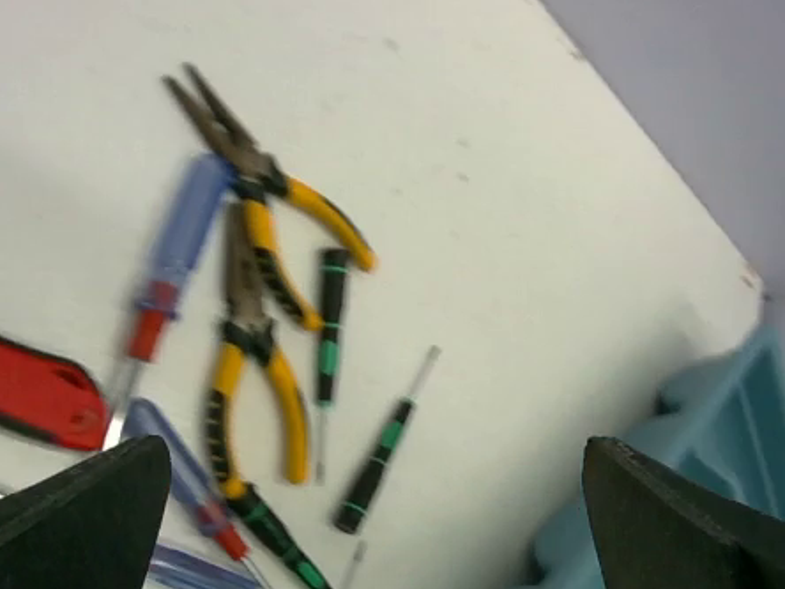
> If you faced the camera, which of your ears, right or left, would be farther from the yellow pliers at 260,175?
left
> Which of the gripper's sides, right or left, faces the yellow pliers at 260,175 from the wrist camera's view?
left
